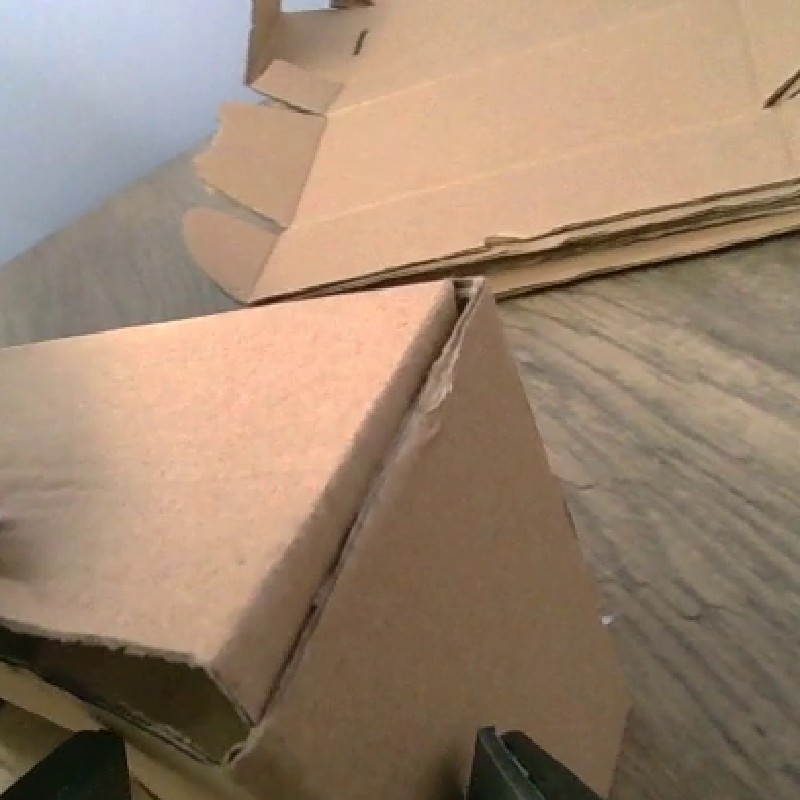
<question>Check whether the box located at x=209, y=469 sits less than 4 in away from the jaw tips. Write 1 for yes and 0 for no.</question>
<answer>1</answer>
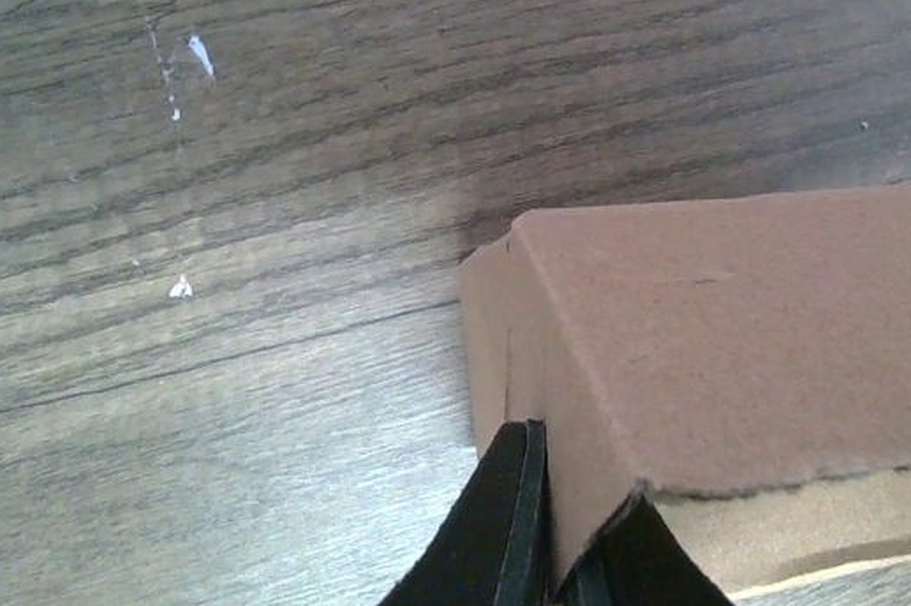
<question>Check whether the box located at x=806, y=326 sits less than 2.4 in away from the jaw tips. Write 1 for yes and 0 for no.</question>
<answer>1</answer>
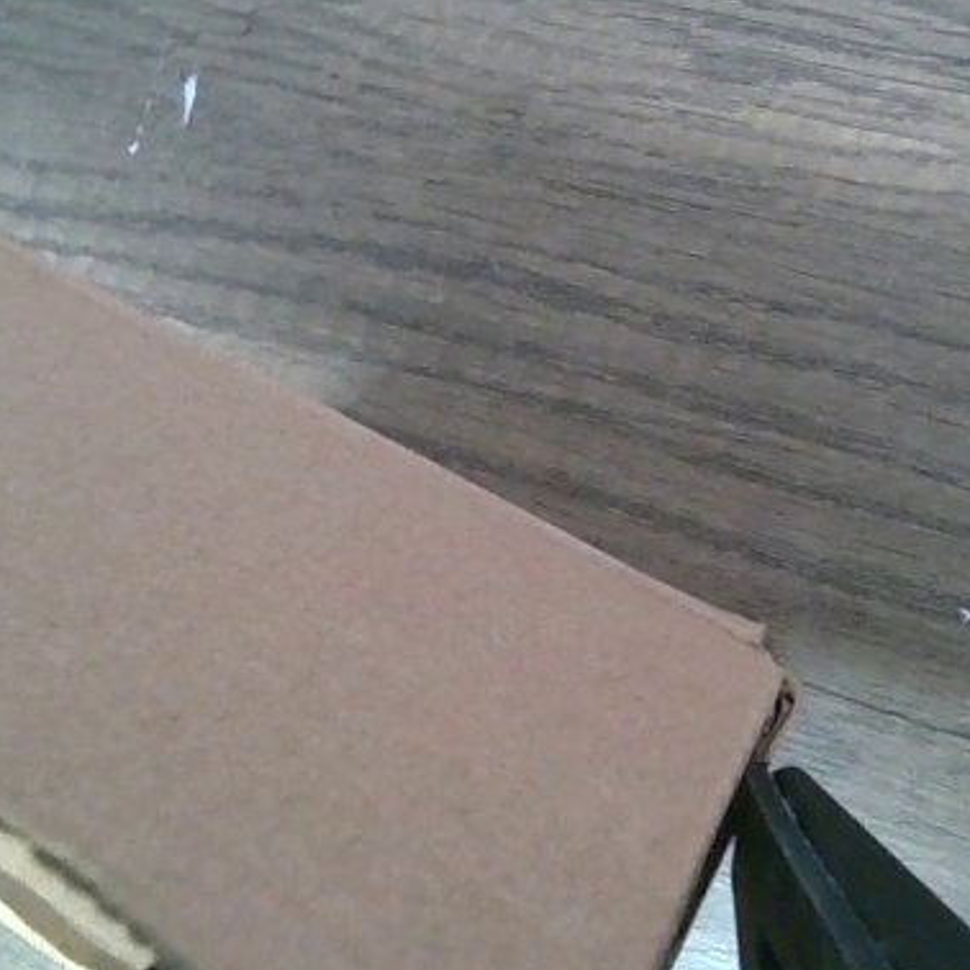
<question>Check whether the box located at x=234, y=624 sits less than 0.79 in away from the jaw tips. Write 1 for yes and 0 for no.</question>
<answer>0</answer>
